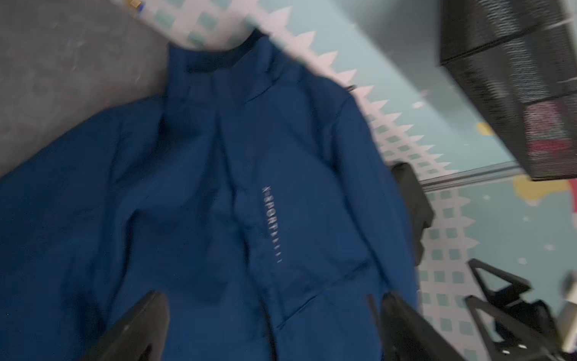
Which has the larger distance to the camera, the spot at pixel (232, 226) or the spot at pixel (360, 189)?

the spot at pixel (360, 189)

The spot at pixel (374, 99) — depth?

0.581 m

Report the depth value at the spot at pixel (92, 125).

0.291 m

